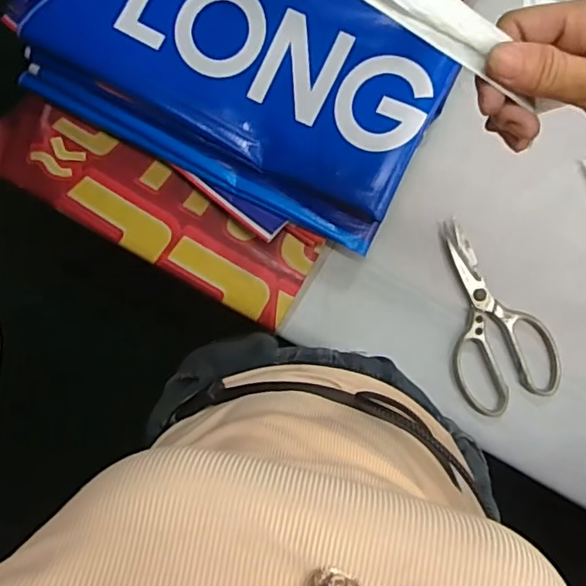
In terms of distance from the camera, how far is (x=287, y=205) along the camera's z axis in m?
0.56

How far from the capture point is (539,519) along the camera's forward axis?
0.63 m

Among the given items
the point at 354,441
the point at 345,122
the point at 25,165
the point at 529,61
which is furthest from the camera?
the point at 25,165

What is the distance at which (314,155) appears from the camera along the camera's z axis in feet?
1.81

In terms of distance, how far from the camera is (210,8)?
565mm

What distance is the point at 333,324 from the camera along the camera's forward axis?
1.936 ft

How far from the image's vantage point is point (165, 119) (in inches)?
22.42

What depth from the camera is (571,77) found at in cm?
23.8

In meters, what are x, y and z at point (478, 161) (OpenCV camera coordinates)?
(0.192, -0.136, 0.589)

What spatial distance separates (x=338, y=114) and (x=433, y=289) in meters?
0.20

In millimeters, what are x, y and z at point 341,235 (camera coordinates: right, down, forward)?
(47, -56, 551)

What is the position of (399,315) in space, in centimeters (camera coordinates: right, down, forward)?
(11.2, 2.3, 59.5)

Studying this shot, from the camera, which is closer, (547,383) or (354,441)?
(354,441)

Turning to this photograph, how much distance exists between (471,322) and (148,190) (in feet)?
1.19

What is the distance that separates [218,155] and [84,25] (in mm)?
182

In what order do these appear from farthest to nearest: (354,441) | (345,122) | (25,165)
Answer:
(25,165)
(345,122)
(354,441)

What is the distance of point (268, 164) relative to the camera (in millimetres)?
560

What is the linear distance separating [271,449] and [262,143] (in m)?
0.33

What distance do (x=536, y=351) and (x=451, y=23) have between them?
43.5 centimetres

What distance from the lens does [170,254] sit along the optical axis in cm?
59.7

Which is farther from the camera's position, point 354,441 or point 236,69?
point 236,69

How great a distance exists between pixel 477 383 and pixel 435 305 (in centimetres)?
9.2
